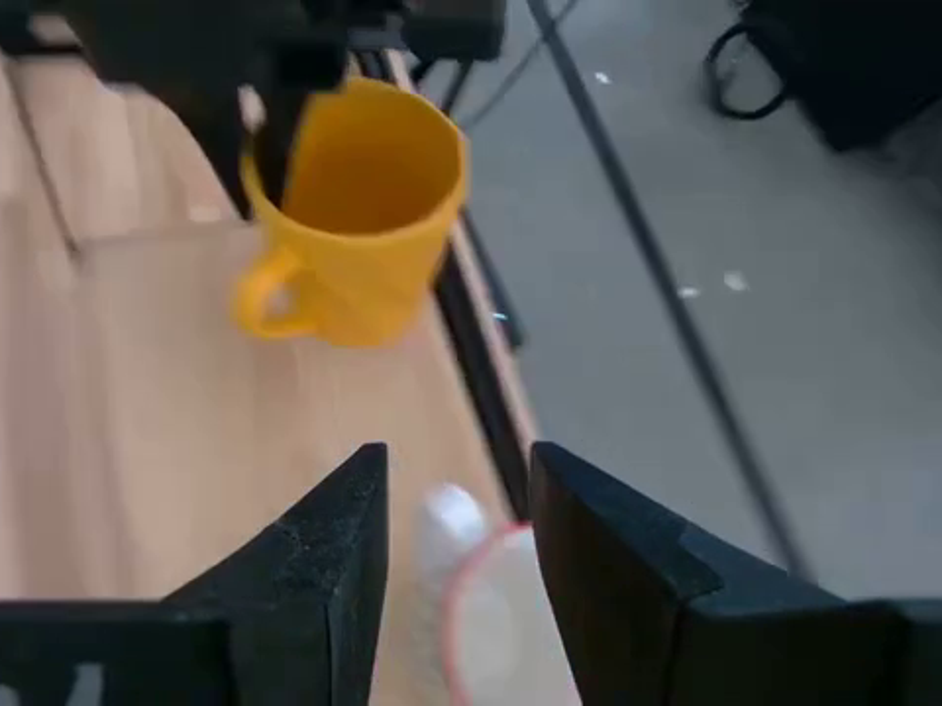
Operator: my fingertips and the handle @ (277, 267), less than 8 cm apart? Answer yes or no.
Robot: No.
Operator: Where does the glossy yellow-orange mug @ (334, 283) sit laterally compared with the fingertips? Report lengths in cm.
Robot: 4.0 cm to the left, approximately.
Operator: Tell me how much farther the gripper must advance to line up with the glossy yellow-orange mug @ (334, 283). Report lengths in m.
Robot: That'd be 0.153 m.
